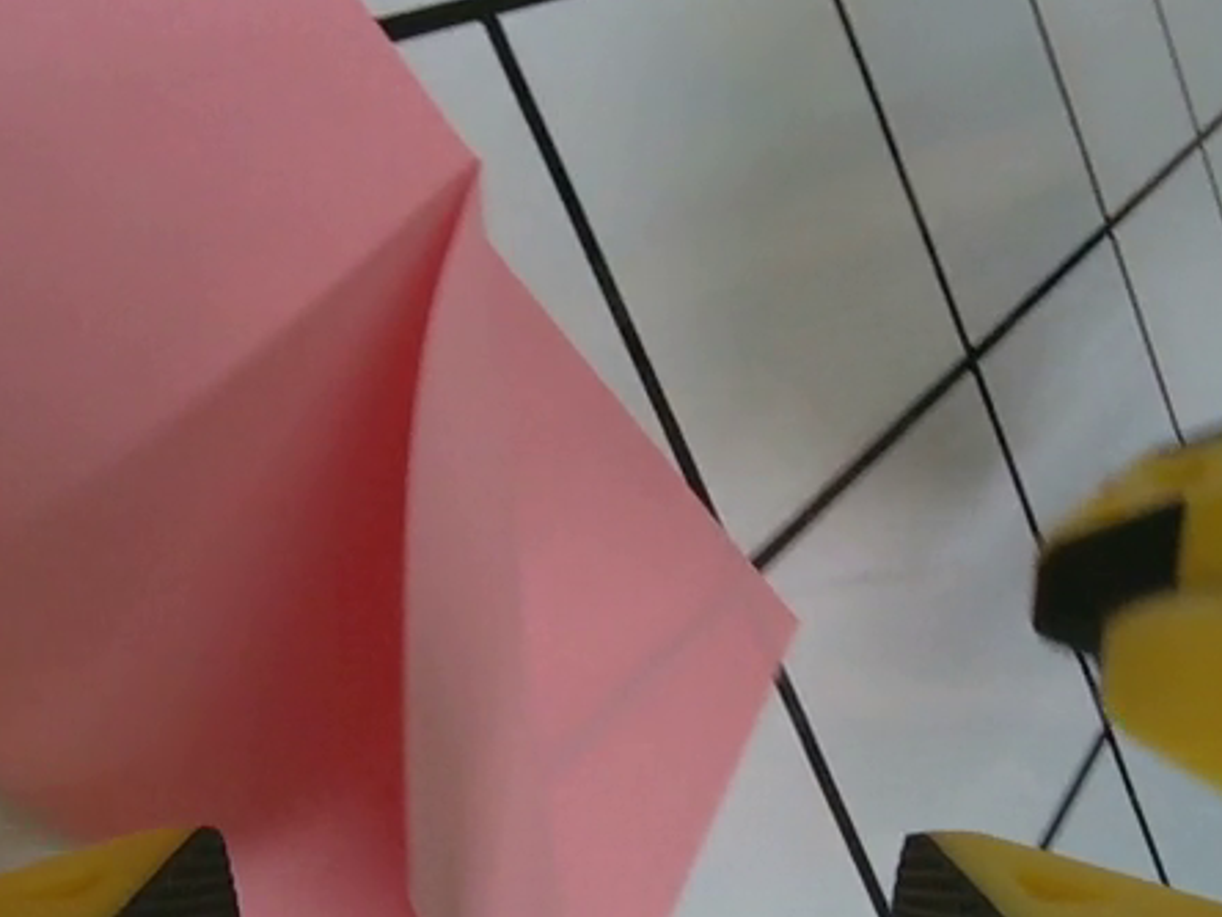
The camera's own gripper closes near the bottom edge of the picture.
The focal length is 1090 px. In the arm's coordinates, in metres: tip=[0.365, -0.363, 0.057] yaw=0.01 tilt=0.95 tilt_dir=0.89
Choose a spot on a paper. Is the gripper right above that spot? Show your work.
Paper: at (554, 643)
Where the gripper would land: (302, 837)
Gap right in the picture ≈ 0.038 m
Gap up in the picture ≈ 0.025 m
Picture right, in the arm's axes = (cos(yaw), sin(yaw)) = (cos(0.01), sin(0.01)) = (1.000, 0.010)
Picture up, in the arm's axes = (-sin(yaw), cos(yaw)) = (-0.010, 1.000)
Move = gap right × picture right + gap up × picture up = 0.038 × (1.000, 0.010) + 0.025 × (-0.010, 1.000) = (0.038, 0.025) m
Target = tip + move = (0.365, -0.363) + (0.038, 0.025) = (0.403, -0.338) m
Distance to move = √(0.038² + 0.025²) = 0.045 m
Lined up (within 0.02 m)? 0.045 ≥ 0.02, so no
